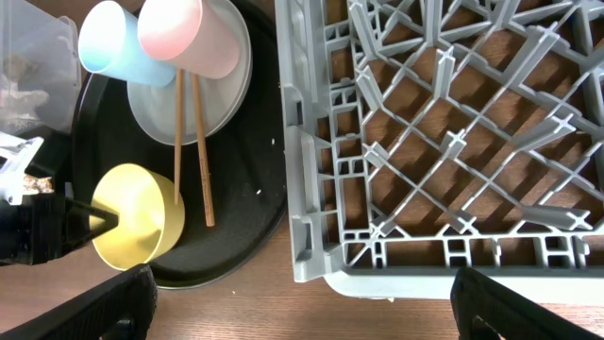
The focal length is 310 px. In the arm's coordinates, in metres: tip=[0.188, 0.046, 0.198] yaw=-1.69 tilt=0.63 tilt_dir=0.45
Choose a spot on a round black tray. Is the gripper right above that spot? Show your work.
Round black tray: pixel (212, 250)
Spot straight below the gripper: (377, 228)
Offset right in the picture ≈ -0.192 m
Offset up in the picture ≈ -0.036 m
Picture right, in the arm's axes = (cos(yaw), sin(yaw)) = (cos(-1.69), sin(-1.69)) = (-0.119, -0.993)
Picture up, in the arm's axes = (-sin(yaw), cos(yaw)) = (0.993, -0.119)
Move = offset right × picture right + offset up × picture up = -0.192 × (-0.119, -0.993) + (-0.036) × (0.993, -0.119) = (-0.013, 0.195) m
New position = tip + move = (0.188, 0.046) + (-0.013, 0.195) = (0.175, 0.241) m
Distance to move = √((-0.013)² + 0.195²) = 0.195 m
Lined up (within 0.02 m)? 0.195 ≥ 0.02, so no
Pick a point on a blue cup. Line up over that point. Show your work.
Blue cup: pixel (109, 39)
Spot straight below the gripper: (377, 228)
Offset right in the picture ≈ -0.289 m
Offset up in the picture ≈ 0.204 m
Picture right, in the arm's axes = (cos(yaw), sin(yaw)) = (cos(-1.69), sin(-1.69)) = (-0.119, -0.993)
Picture up, in the arm's axes = (-sin(yaw), cos(yaw)) = (0.993, -0.119)
Move = offset right × picture right + offset up × picture up = -0.289 × (-0.119, -0.993) + 0.204 × (0.993, -0.119) = (0.237, 0.263) m
New position = tip + move = (0.188, 0.046) + (0.237, 0.263) = (0.425, 0.309) m
Distance to move = √(0.237² + 0.263²) = 0.354 m
Lined up already (within 0.02 m)? 0.354 ≥ 0.02, so no
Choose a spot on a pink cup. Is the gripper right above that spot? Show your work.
Pink cup: pixel (187, 39)
Spot straight below the gripper: (377, 228)
Offset right in the picture ≈ -0.169 m
Offset up in the picture ≈ 0.176 m
Picture right, in the arm's axes = (cos(yaw), sin(yaw)) = (cos(-1.69), sin(-1.69)) = (-0.119, -0.993)
Picture up, in the arm's axes = (-sin(yaw), cos(yaw)) = (0.993, -0.119)
Move = offset right × picture right + offset up × picture up = -0.169 × (-0.119, -0.993) + 0.176 × (0.993, -0.119) = (0.195, 0.147) m
New position = tip + move = (0.188, 0.046) + (0.195, 0.147) = (0.383, 0.193) m
Distance to move = √(0.195² + 0.147²) = 0.244 m
Lined up (within 0.02 m)? 0.244 ≥ 0.02, so no
